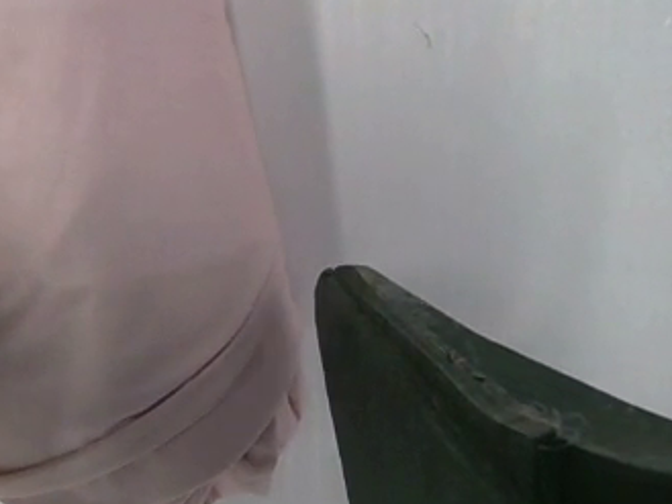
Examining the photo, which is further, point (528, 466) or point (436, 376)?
point (436, 376)

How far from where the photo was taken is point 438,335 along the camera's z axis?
0.368 feet

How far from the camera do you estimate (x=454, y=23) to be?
165 mm

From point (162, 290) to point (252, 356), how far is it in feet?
0.069

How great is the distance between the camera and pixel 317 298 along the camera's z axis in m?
0.168

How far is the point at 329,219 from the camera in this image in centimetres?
17.7

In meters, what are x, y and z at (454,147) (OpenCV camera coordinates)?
(0.021, -0.020, 0.172)

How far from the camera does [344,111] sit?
17.1cm

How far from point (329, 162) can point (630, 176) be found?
53mm

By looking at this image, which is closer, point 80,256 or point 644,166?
point 80,256

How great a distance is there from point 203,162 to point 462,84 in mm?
59

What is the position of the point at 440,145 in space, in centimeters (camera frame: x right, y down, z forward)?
(1.9, -2.0, 17.2)

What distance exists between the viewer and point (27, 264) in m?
0.120

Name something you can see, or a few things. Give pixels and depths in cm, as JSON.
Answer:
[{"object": "umbrella", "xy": [74, 156], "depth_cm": 11.9}]

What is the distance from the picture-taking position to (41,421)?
0.132 meters

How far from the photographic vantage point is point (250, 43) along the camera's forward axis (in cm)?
16.8

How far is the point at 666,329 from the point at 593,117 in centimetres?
4.2

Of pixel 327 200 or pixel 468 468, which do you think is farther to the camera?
pixel 327 200
